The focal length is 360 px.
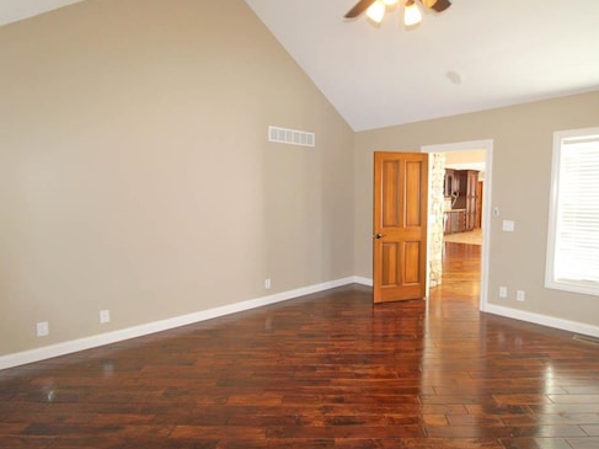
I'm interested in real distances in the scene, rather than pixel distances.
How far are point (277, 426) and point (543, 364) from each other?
8.06ft

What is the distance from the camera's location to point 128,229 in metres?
4.01

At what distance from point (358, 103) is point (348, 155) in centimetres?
94

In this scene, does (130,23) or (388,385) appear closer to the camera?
(388,385)

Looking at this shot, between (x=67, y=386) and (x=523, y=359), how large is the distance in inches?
155

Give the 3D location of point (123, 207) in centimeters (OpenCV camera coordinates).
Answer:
(-179, -17, 397)

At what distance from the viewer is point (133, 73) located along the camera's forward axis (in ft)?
13.0

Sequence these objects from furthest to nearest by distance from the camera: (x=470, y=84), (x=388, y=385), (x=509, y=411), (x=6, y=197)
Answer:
(x=470, y=84) > (x=6, y=197) > (x=388, y=385) > (x=509, y=411)

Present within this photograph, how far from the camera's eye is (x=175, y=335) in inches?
162

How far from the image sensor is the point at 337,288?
19.8ft

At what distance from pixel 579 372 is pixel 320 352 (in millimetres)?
2312

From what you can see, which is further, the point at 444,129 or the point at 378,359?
the point at 444,129

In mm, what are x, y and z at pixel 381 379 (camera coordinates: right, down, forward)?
(690, 1286, 2918)

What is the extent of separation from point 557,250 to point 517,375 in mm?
1902

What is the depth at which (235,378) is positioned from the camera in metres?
3.07

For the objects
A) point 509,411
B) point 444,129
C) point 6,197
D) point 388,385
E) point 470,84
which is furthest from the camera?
point 444,129

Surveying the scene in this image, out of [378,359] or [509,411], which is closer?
[509,411]

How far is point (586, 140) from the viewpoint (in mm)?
3756

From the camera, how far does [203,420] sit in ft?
8.13

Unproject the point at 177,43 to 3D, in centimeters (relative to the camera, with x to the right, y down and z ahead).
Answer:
(-130, -197, 422)

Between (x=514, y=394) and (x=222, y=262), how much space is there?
137 inches

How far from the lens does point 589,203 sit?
3.77m

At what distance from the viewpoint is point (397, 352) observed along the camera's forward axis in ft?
11.3
